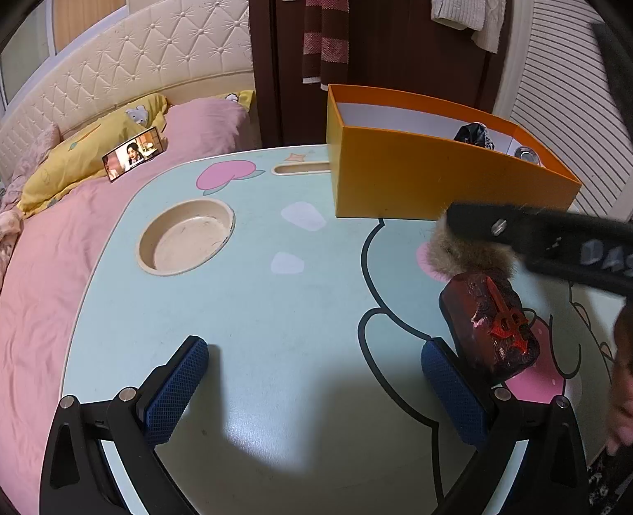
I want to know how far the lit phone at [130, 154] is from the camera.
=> about 43.1 centimeters
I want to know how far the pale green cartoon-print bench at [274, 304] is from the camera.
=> about 12.8 centimeters
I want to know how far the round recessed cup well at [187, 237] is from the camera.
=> about 17.6 centimeters
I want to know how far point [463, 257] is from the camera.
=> about 12.4 centimeters
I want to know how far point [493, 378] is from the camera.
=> about 8.0 centimeters
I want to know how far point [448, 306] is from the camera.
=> about 11.7 centimeters
